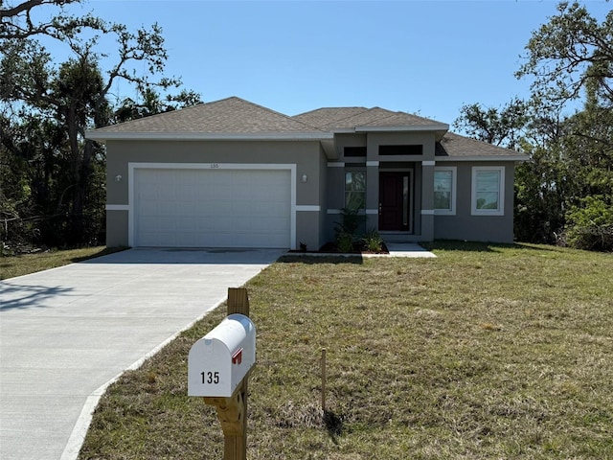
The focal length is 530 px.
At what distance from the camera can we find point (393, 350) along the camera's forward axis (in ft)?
17.6

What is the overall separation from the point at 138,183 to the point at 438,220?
10300 mm

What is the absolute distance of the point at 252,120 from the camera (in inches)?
611

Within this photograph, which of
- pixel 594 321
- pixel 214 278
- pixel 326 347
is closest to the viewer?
pixel 326 347

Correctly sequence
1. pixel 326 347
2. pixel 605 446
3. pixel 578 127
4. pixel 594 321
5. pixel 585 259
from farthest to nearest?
pixel 578 127 → pixel 585 259 → pixel 594 321 → pixel 326 347 → pixel 605 446

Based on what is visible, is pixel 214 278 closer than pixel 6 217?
Yes

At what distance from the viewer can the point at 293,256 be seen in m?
13.4

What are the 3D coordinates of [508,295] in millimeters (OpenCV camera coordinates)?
(3158, 1028, 8305)

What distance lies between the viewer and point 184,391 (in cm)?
441

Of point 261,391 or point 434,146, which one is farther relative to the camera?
point 434,146

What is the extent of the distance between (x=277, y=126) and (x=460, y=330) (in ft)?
32.5

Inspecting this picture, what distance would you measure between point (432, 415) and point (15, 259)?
1383 centimetres

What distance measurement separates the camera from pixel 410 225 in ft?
64.7

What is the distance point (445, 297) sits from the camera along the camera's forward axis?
8086 millimetres

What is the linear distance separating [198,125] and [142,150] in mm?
1734

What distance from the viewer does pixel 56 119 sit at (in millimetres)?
22906

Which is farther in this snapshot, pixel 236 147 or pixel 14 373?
pixel 236 147

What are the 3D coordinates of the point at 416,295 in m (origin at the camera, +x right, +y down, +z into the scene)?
(1.71, 1.02, 8.25)

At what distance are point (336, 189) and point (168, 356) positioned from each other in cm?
1392

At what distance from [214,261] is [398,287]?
5.19 meters

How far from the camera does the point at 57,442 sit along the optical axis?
143 inches

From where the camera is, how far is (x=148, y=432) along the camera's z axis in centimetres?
380

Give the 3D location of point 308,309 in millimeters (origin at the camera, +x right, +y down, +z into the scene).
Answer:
(33, 1077, 7227)
